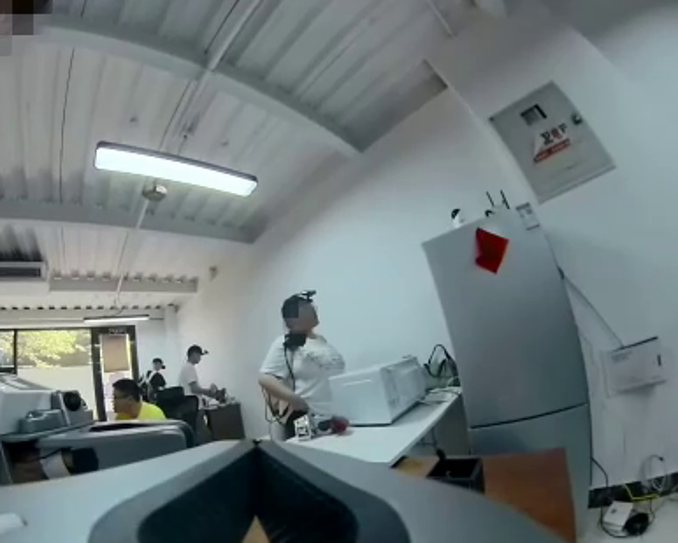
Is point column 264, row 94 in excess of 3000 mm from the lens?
No.
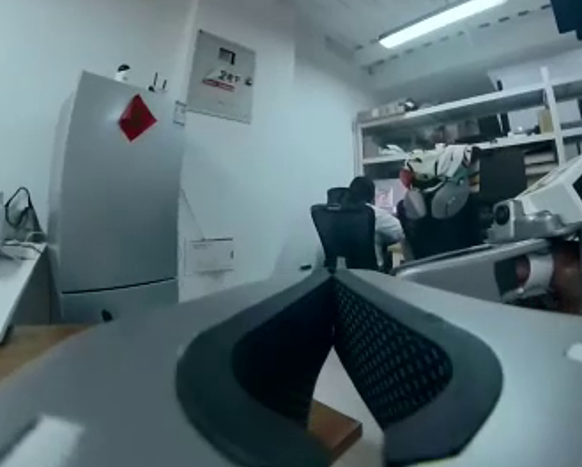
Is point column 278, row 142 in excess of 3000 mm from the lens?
No.
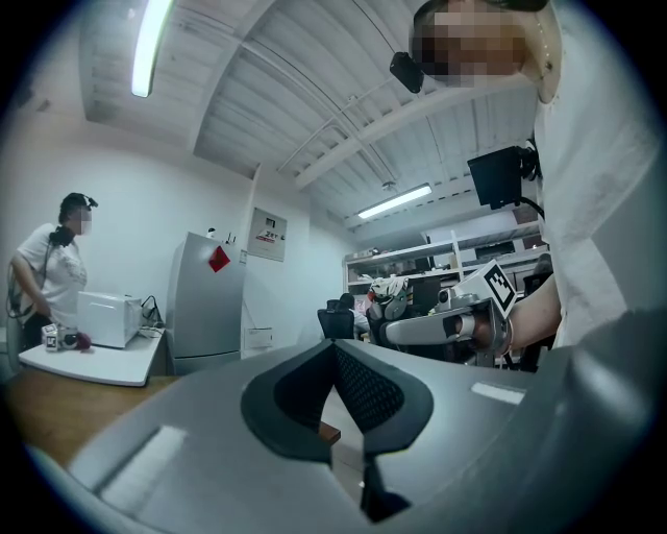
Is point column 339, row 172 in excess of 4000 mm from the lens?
No.
